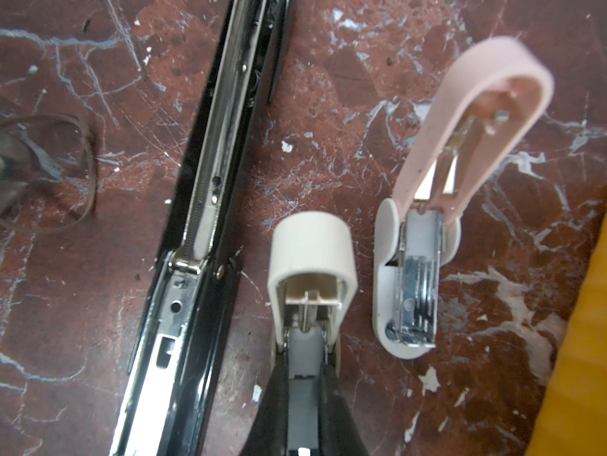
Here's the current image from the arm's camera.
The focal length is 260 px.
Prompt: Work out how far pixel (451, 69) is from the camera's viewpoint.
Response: 73 mm

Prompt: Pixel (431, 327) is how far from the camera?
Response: 109 mm

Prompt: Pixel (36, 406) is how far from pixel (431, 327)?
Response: 185 mm

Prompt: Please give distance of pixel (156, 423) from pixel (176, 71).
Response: 150 mm

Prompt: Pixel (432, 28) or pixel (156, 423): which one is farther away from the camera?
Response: pixel (432, 28)

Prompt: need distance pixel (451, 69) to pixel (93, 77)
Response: 166 mm

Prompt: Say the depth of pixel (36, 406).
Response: 118 mm

